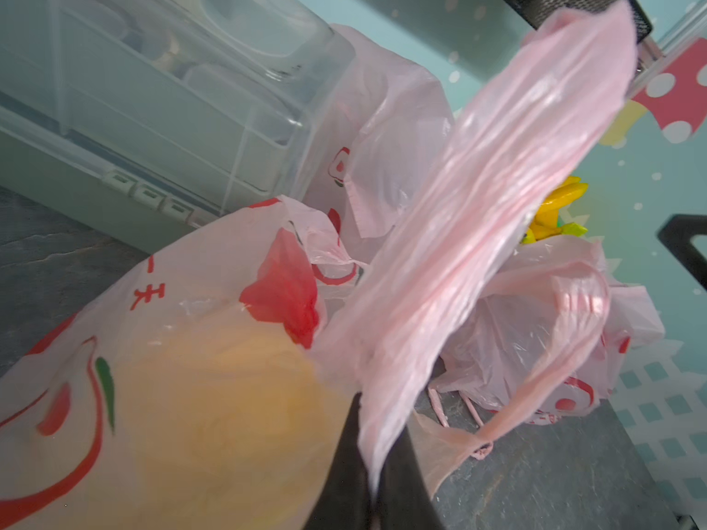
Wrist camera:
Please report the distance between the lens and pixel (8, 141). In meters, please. 0.234 m
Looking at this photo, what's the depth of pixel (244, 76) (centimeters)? 19.6 cm
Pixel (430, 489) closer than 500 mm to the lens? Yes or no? Yes
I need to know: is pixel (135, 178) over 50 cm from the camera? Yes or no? No
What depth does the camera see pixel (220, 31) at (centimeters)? 20.0 cm
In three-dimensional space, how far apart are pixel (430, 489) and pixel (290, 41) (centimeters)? 32.7 cm
